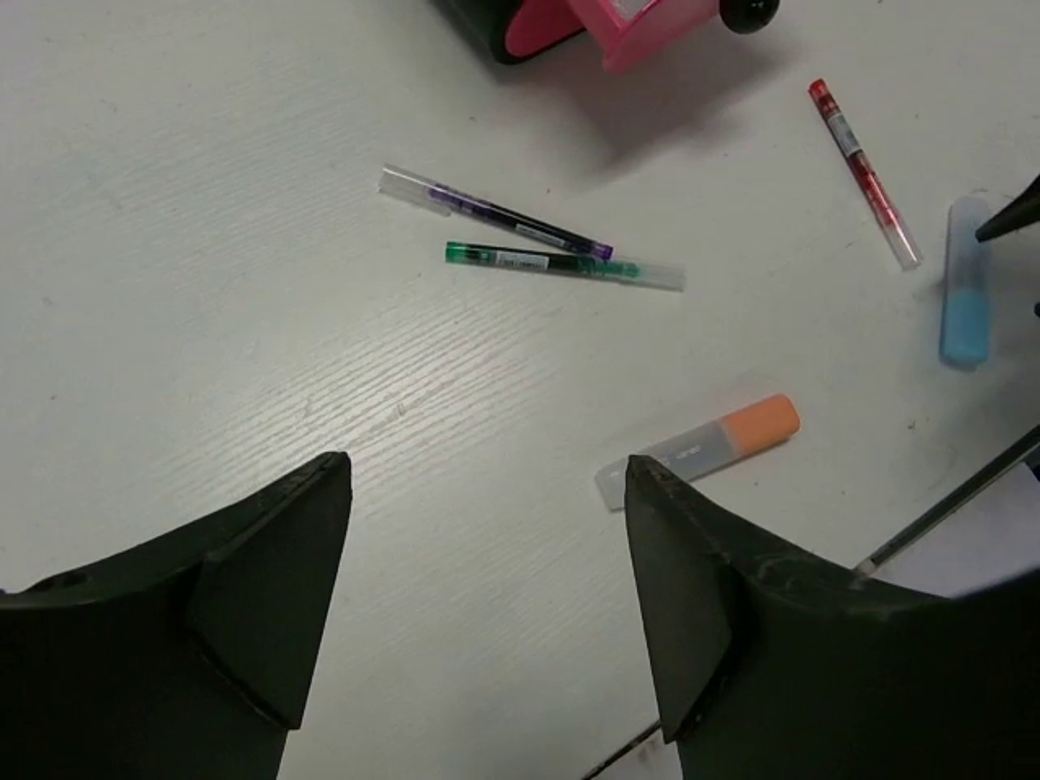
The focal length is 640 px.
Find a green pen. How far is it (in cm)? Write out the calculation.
Position in the image: (626, 272)
Edges: (445, 249), (684, 279)
Apparent size = √((684 − 445)² + (279 − 249)²) = 241 px
True size ≈ 14.3 cm
Depth = focal length × true size / apparent size = 640 × 14.3 / 241 = 38.0 cm
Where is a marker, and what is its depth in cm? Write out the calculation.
Position in the image: (894, 228)
Edges: (816, 81), (915, 268)
Apparent size = √((915 − 816)² + (268 − 81)²) = 212 px
True size ≈ 14.3 cm
Depth = focal length × true size / apparent size = 640 × 14.3 / 212 = 43.2 cm
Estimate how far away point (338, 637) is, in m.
0.307
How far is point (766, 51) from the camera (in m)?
0.436
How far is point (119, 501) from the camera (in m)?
0.309
